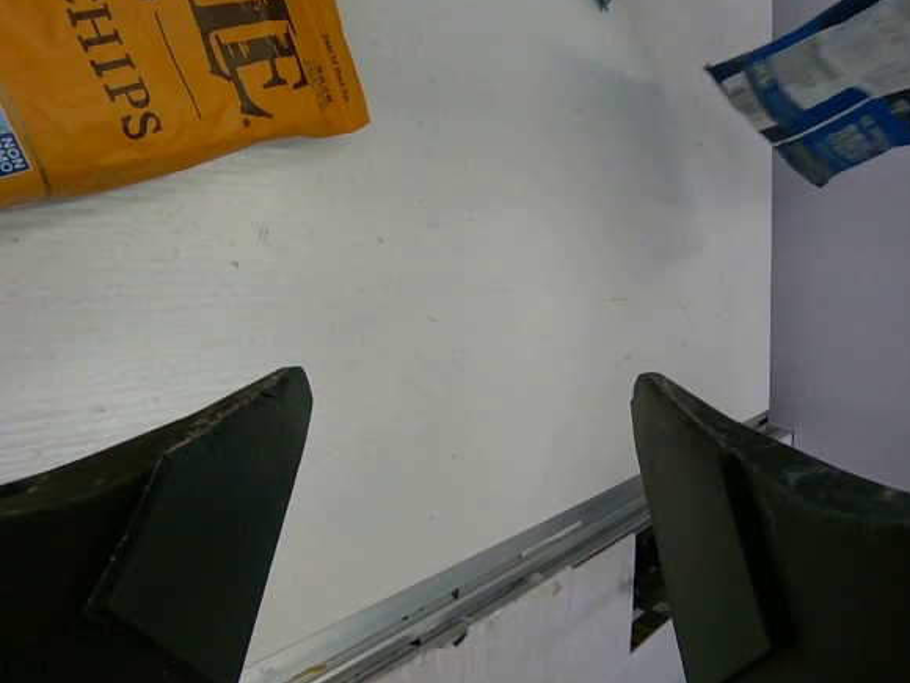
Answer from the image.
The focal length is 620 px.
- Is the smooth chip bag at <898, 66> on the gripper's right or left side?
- right
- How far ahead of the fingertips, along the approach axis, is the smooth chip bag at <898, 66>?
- about 25.8 centimeters
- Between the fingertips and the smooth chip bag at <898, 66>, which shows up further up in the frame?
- the smooth chip bag at <898, 66>
